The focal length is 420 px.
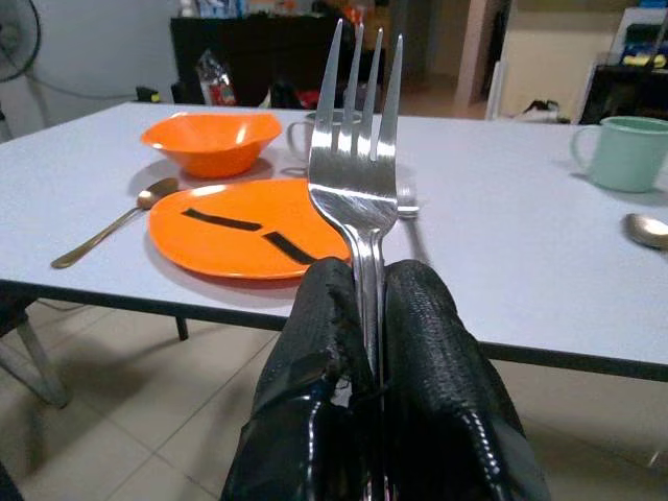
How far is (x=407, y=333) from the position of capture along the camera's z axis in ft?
0.226

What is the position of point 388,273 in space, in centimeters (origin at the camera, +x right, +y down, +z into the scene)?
(1.3, 0.6, 9.4)

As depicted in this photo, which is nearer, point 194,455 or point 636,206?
point 636,206

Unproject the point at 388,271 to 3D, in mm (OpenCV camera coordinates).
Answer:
(13, 5, 95)

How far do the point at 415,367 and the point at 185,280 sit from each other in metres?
0.317

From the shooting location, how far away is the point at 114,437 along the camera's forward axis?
989 millimetres

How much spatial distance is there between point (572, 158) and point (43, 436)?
49.07 inches

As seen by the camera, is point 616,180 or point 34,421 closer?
point 616,180

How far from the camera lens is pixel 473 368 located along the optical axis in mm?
61

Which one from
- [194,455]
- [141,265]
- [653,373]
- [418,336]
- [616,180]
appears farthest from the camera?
[194,455]

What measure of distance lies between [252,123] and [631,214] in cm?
48.4

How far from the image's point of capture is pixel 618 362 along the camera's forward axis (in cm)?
27.8

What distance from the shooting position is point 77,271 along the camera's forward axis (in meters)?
0.366

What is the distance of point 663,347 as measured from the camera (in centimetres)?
28.8

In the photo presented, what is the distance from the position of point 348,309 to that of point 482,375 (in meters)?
0.024

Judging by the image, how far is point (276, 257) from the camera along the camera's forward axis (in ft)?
1.203

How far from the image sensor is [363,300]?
9.0 centimetres

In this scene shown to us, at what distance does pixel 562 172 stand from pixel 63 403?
3.989ft

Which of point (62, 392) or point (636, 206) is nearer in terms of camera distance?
point (636, 206)

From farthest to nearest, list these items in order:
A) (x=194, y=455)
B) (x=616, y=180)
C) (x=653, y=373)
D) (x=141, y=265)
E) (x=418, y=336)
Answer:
(x=194, y=455) > (x=616, y=180) > (x=141, y=265) > (x=653, y=373) > (x=418, y=336)

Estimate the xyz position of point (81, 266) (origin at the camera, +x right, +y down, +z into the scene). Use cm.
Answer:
(-22.1, 1.7, 37.4)

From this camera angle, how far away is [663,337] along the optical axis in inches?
11.67
